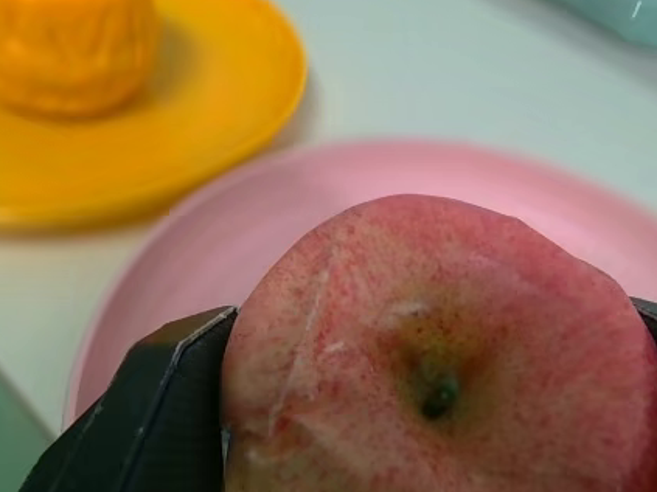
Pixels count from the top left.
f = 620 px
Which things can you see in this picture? I can see an apple held by dark gripper fingers, a pink plate, a yellow-orange plate with an orange object on it, and parts of pale greenish items at the edges.
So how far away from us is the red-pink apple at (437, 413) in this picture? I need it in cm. 7.6
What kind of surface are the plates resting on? A plain whitish surface
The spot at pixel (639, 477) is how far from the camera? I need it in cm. 6.8
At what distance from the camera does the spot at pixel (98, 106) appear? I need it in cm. 22.8
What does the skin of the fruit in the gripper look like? Speckled, with pale scuffs and creases
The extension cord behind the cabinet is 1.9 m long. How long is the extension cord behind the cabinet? The extension cord behind the cabinet is 1.9 m long.
